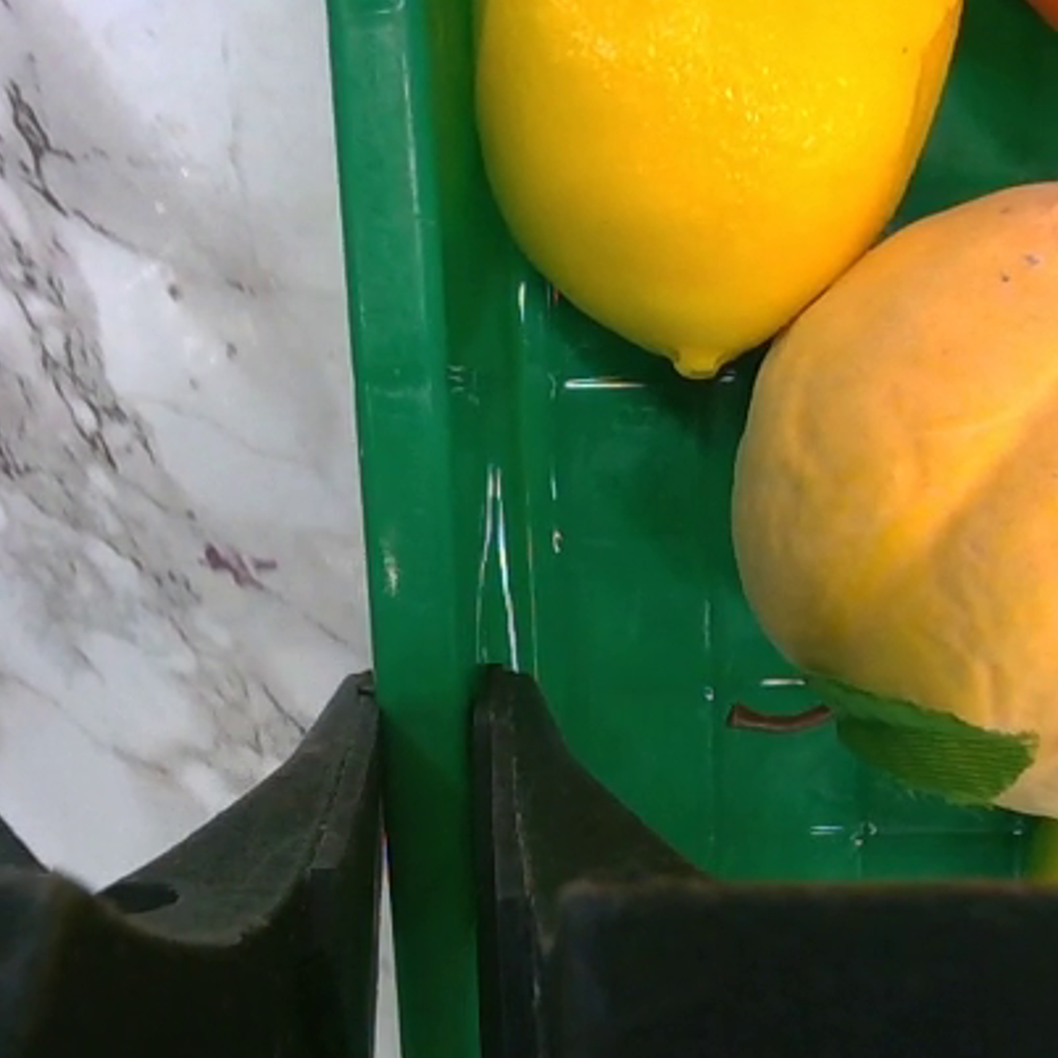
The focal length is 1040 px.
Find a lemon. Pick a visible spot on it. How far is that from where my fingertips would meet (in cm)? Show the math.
Where the fingertips would meet: at (451, 701), depth ~ 14.9 cm
Lemon: at (709, 98), depth ~ 11.9 cm
Forward = object depth - fingertip depth = 11.9 - 14.9 = -3.0 cm
Right of the fingertips ~ 3.1 cm
Down from the fingertips ~ -7.3 cm
Straight-line distance = sqrt(forward**2 + right**2 + down**2) = sqrt((-3.0)**2 + 3.1**2 + (-7.3)**2) = 8.5 cm
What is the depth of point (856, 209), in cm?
12.8
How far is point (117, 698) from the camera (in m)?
0.204
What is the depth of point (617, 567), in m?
0.180
